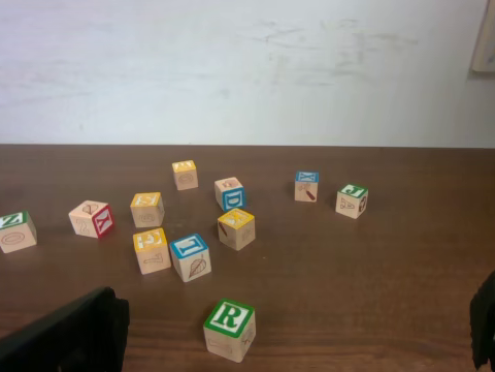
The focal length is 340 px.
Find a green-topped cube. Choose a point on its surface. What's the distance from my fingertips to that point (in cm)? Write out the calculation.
Where the fingertips would meet: at (282, 308), depth: about 9.5 cm
Green-topped cube: at (229, 327), depth: about 25.0 cm
Forward = object depth - fingertip depth = 25.0 - 9.5 = 15.5 cm
Right of the fingertips: about -4.0 cm
Down from the fingertips: about 7.1 cm
Total distance = sqrt(forward^2 + right^2 + down^2) = sqrt(15.5^2 + (-4.0)^2 + 7.1^2) = 17.5 cm
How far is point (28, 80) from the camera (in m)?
0.562
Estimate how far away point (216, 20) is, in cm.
52.0
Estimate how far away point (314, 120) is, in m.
0.605
